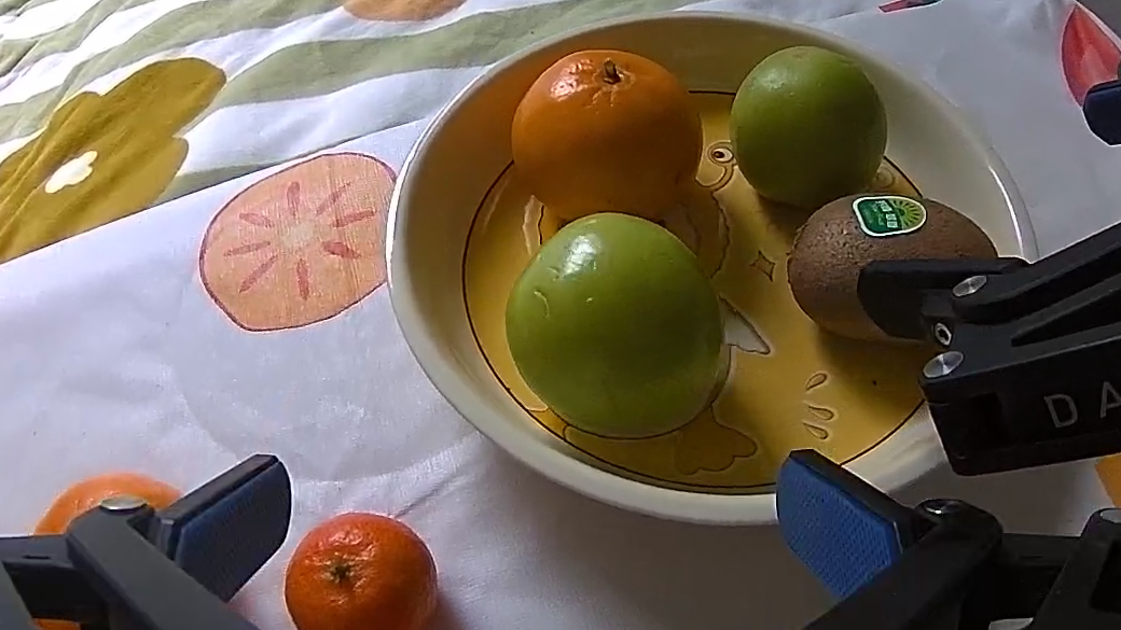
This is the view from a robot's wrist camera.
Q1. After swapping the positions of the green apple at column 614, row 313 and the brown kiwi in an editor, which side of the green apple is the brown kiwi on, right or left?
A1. left

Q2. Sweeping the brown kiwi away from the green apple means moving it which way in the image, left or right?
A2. right

